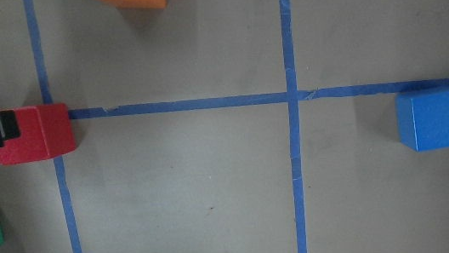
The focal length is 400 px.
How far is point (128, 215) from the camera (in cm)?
42.1
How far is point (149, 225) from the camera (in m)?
0.424
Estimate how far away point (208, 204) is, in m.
0.417
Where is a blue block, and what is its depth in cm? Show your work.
Pixel: (431, 116)
Edge pixels: (430, 90), (436, 148)
Apparent span = √((436 - 430)² + (148 - 90)²) = 58 px
Real span ≈ 5.1 cm
Depth = focal length × real span / apparent span = 400 × 5.1 / 58 = 35.2 cm
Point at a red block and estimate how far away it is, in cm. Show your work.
Pixel: (46, 139)
Edge pixels: (31, 106), (38, 160)
Apparent span = √((38 - 31)² + (160 - 106)²) = 54 px
Real span ≈ 4.8 cm
Depth = focal length × real span / apparent span = 400 × 4.8 / 54 = 35.6 cm
